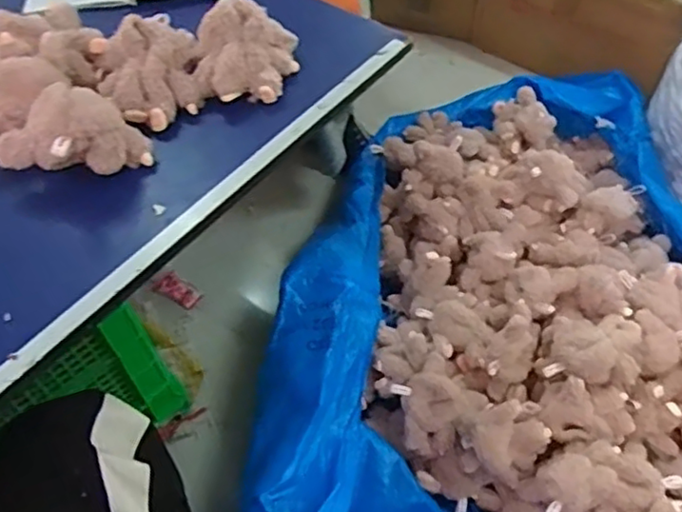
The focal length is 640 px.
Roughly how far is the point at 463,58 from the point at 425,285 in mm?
731

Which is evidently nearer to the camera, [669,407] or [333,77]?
[333,77]

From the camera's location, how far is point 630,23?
1.31 meters

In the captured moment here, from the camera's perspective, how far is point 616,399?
0.89m

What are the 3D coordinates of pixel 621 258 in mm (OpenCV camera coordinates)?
(463, 3, 1040)

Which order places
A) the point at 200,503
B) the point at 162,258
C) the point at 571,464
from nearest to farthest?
the point at 162,258 → the point at 571,464 → the point at 200,503

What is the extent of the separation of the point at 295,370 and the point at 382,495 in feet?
0.69

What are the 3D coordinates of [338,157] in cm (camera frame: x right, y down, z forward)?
(-0.5, -18.0, 115.7)

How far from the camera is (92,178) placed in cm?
61.5

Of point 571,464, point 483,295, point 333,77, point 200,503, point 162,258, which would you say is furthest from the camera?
point 483,295

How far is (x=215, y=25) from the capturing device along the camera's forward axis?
67.1 centimetres

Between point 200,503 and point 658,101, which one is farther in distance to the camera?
point 658,101

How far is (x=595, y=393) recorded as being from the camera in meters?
0.90

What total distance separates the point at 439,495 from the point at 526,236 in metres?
0.44

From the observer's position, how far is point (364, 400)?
3.281 feet

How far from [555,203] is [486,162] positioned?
17.5cm

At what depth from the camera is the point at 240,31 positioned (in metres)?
0.67

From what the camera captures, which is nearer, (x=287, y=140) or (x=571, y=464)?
(x=287, y=140)

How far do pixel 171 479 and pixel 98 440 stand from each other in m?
0.08

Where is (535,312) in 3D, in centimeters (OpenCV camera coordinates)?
(30.8, 8.9, 100.8)

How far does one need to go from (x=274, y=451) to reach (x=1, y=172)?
1.570ft

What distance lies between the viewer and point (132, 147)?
0.60 m

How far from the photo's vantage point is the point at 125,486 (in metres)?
0.57
